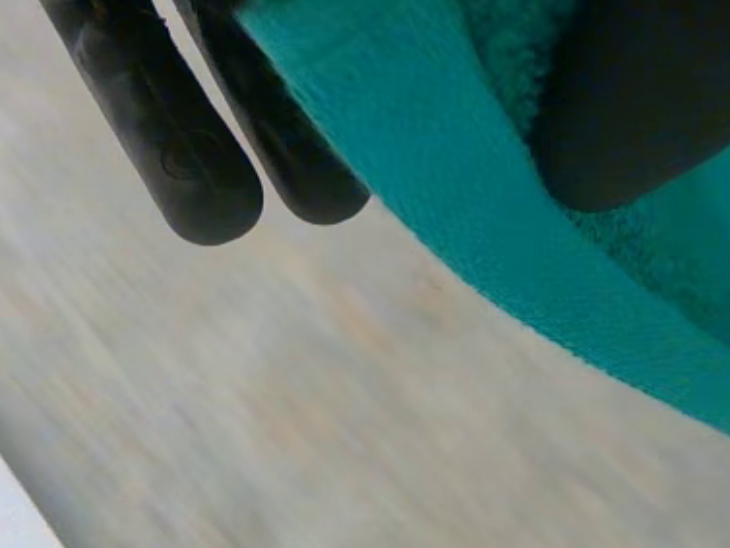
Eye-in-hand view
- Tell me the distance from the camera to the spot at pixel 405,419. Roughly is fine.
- 551 millimeters
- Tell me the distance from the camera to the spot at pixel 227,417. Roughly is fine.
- 575 millimeters
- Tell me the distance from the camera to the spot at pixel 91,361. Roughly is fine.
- 602 millimeters
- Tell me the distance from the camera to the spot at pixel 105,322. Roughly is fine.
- 605 millimeters
